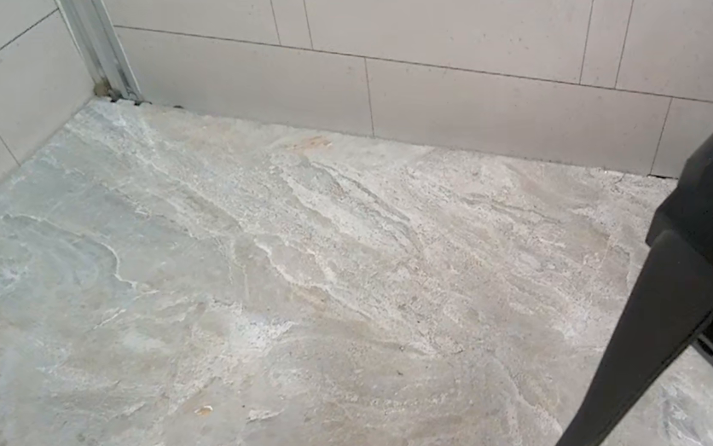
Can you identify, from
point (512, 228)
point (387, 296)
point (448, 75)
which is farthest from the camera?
point (448, 75)

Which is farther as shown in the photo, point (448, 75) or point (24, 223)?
point (448, 75)

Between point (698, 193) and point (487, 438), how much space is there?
0.29 metres

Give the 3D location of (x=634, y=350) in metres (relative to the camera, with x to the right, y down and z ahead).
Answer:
(0.066, 0.027, 0.124)

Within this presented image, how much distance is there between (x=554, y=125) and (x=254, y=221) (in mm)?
342

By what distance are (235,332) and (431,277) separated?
6.49 inches

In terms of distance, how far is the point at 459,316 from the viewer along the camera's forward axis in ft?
1.53

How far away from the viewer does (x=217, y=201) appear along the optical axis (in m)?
0.61

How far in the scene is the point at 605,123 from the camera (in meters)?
0.63

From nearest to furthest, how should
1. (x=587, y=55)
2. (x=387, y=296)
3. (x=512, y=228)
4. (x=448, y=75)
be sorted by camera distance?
(x=387, y=296), (x=512, y=228), (x=587, y=55), (x=448, y=75)

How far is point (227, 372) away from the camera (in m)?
0.46

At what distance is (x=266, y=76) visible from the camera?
2.483 feet

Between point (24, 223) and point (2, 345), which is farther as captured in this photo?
point (24, 223)

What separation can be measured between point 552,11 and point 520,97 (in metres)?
0.09

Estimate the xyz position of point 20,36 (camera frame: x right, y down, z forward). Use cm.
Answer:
(-32.7, -16.4, 72.0)

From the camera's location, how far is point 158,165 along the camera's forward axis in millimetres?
663

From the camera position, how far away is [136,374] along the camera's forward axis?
1.526 feet

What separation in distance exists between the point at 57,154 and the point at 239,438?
0.41m

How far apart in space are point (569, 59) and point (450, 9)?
130 millimetres

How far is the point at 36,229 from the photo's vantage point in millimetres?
607

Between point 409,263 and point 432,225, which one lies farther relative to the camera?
point 432,225

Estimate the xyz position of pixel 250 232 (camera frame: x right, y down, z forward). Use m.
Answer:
(-0.093, 0.013, 0.571)

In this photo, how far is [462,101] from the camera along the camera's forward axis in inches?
26.83
